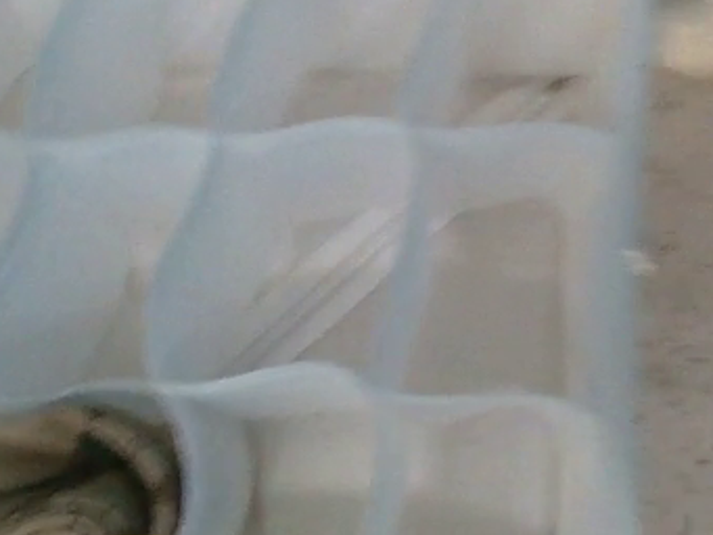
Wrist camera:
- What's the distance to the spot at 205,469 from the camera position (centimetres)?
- Roughly 23.0 centimetres.
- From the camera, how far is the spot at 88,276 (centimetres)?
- Roughly 28.8 centimetres.
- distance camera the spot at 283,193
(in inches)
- Roughly 11.6 inches.
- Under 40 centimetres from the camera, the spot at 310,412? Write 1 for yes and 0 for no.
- 1
